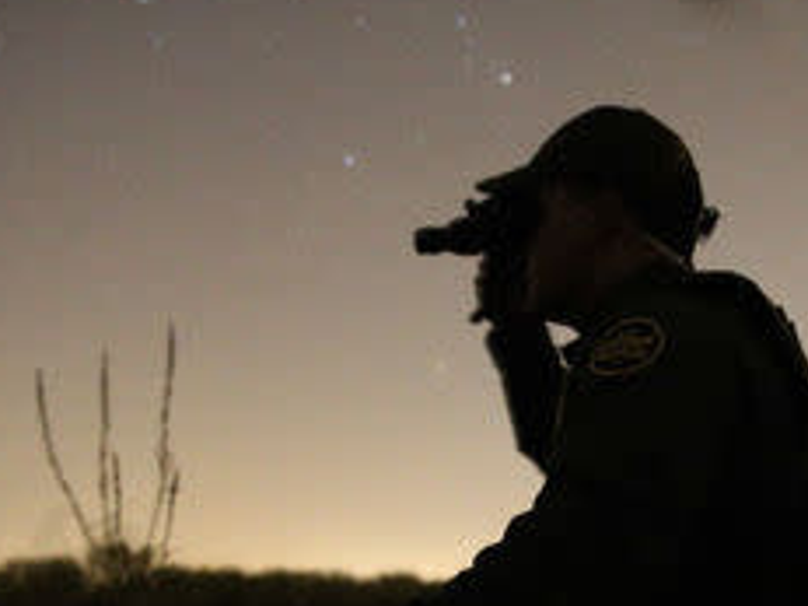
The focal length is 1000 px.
Operator: Depth reading at the uniform shirt at pixel 634,502? (in cm)
Robot: 104.3 cm.
